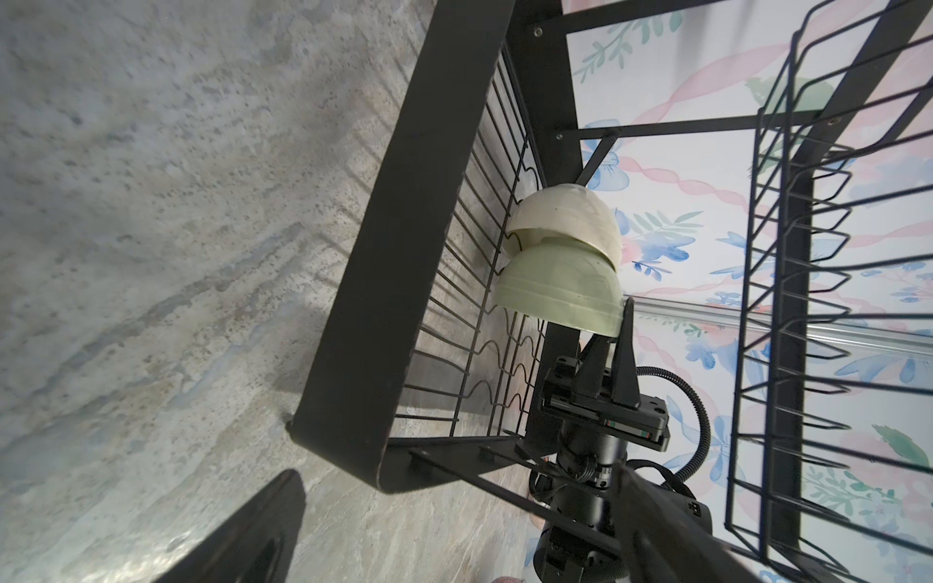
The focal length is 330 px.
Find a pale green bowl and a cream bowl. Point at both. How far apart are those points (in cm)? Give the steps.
Pale green bowl: at (556, 288), depth ≈ 25.2 cm
Cream bowl: at (561, 217), depth ≈ 26.8 cm
Difference across the image ≈ 5.6 cm
Depth difference = 26.8 - 25.2 = 1.6 cm
Straight-line distance = sqrt(difference across the image^2 + depth difference^2) = sqrt(5.6^2 + 1.6^2) = 5.8 cm
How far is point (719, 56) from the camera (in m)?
0.319
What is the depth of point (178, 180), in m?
0.108
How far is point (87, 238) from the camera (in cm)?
9.3
